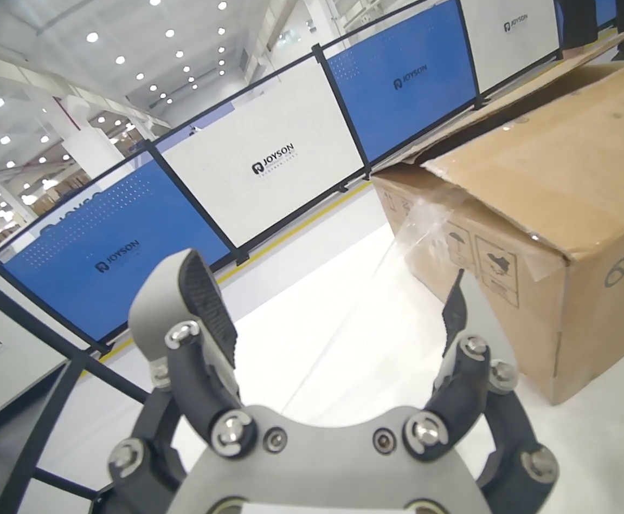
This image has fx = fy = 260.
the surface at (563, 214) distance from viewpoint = 0.12 m.
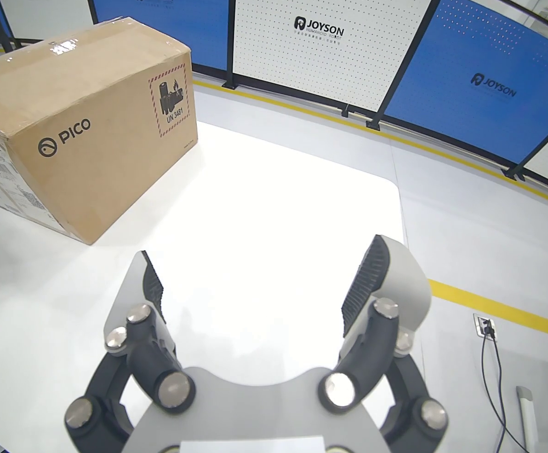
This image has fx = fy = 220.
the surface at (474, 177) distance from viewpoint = 1.93 m.
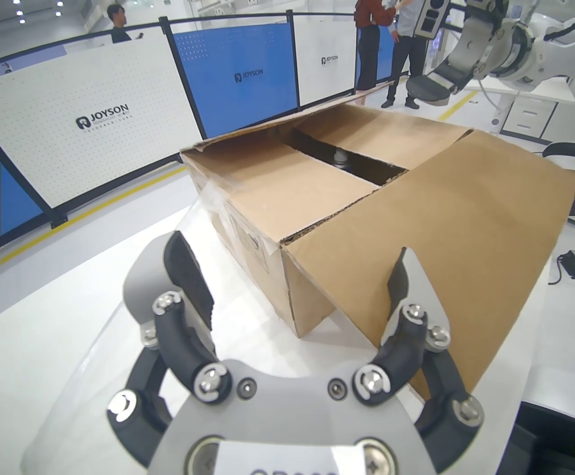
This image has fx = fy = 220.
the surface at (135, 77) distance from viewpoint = 1.66 m.
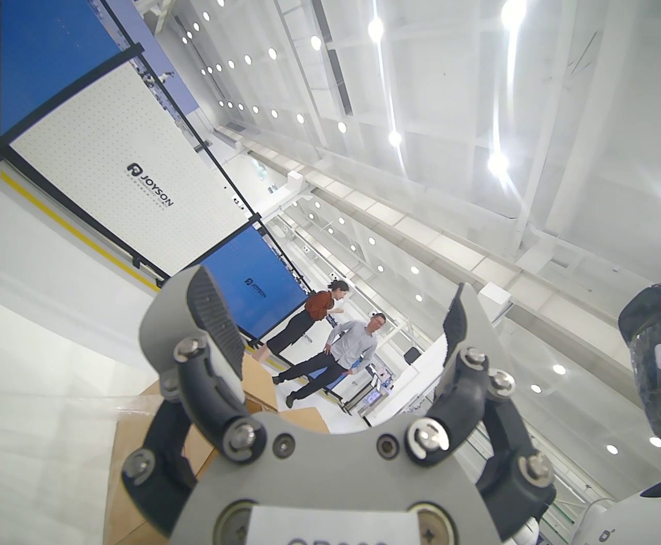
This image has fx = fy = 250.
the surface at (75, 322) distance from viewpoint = 1.24 m.
